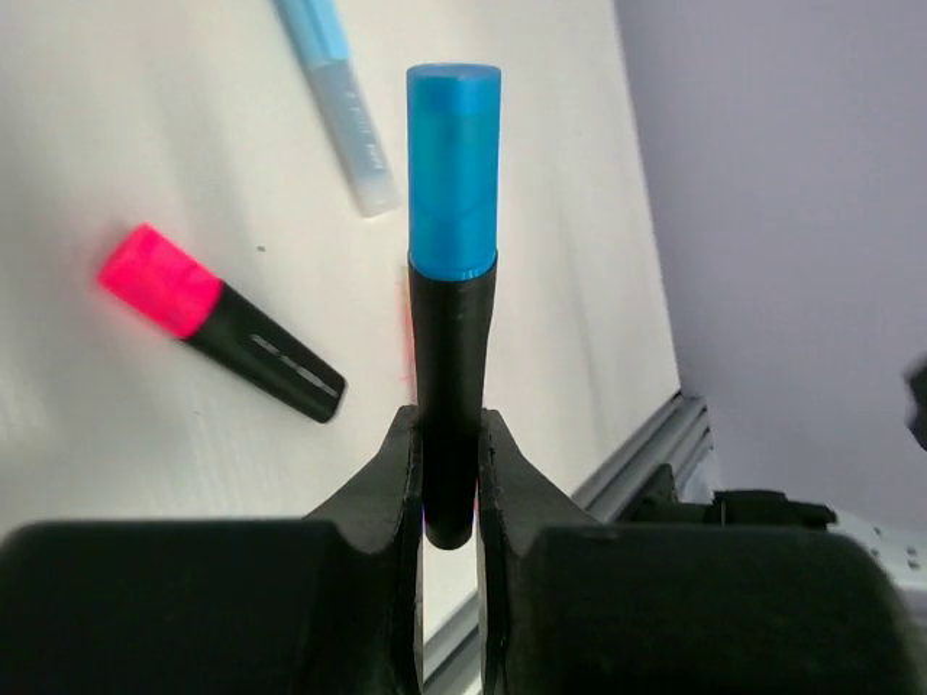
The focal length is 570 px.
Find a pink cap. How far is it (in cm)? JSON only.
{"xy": [149, 274], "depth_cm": 18.7}
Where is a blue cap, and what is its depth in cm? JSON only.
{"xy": [455, 100], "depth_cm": 8.7}
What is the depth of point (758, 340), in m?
0.730
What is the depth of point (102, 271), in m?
0.186
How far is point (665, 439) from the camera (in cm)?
65.6
